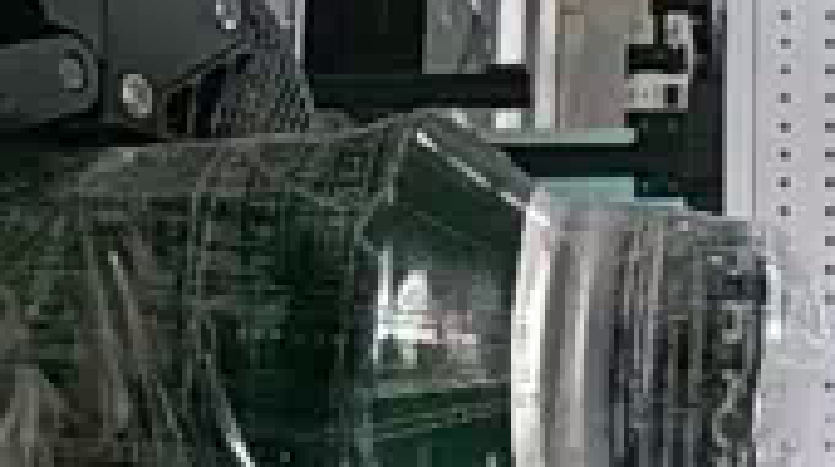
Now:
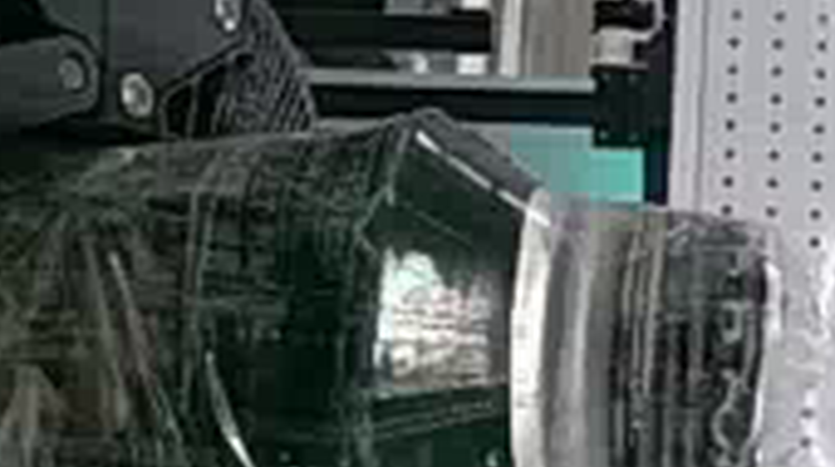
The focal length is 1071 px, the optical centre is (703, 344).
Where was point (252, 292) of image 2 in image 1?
moved
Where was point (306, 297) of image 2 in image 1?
moved
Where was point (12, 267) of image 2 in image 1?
moved
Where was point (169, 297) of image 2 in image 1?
moved
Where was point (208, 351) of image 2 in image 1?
moved
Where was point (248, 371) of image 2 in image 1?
moved
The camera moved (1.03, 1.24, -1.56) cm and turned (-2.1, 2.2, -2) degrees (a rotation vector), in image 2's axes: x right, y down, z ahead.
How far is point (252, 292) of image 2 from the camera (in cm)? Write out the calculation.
In image 1: it moved, so can't triangulate
Depth by eye ≈ 11.6 cm
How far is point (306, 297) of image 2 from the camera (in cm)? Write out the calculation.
In image 1: it moved, so can't triangulate
Depth by eye ≈ 11.5 cm
